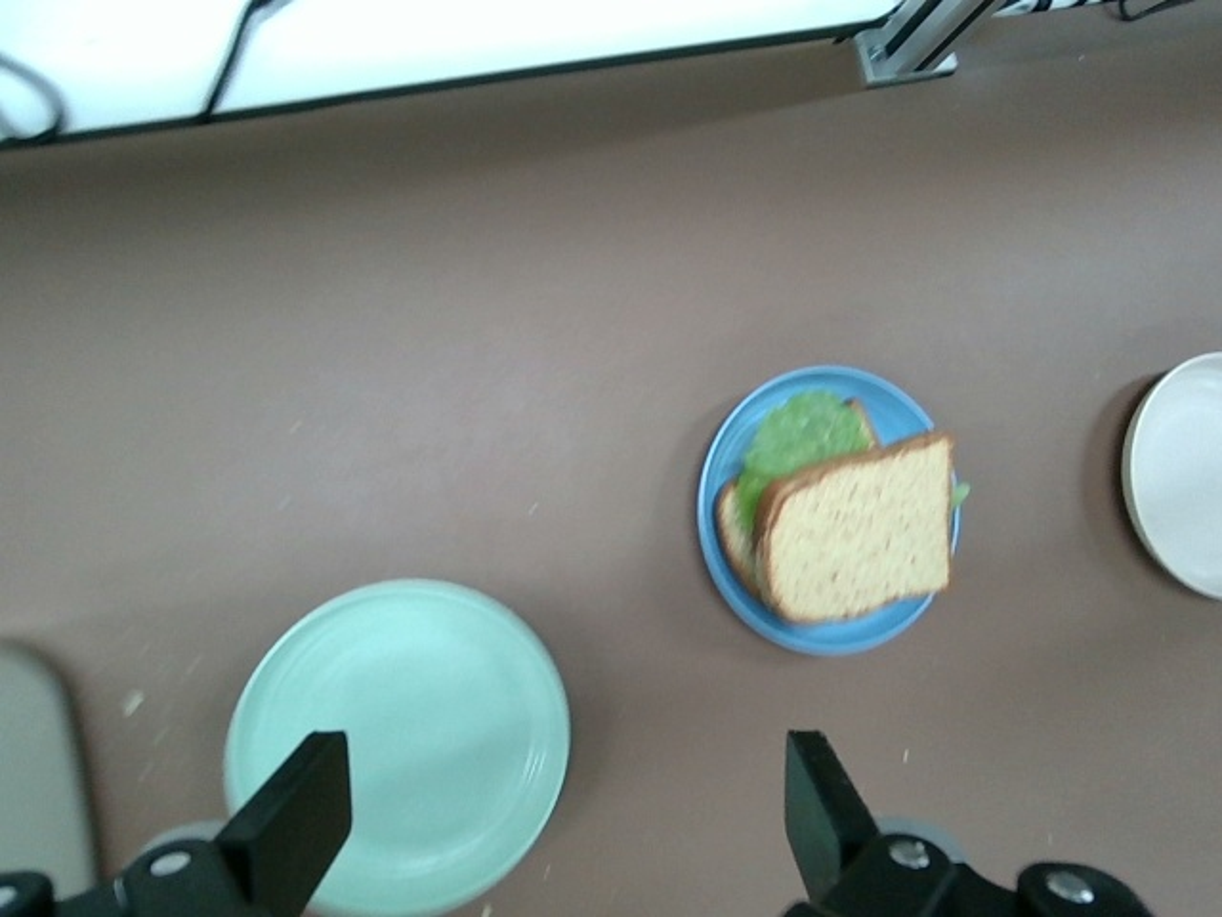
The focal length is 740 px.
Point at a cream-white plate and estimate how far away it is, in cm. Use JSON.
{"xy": [1173, 440], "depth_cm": 60.7}
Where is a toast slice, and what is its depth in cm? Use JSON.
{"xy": [854, 530], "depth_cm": 47.8}
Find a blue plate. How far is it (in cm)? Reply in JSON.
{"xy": [898, 419], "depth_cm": 54.8}
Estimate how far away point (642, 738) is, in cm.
50.4
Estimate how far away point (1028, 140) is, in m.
0.606
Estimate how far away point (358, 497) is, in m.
0.475
